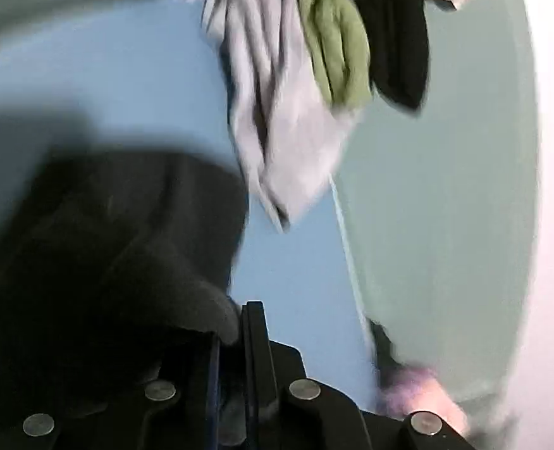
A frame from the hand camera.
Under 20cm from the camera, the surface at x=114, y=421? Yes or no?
Yes

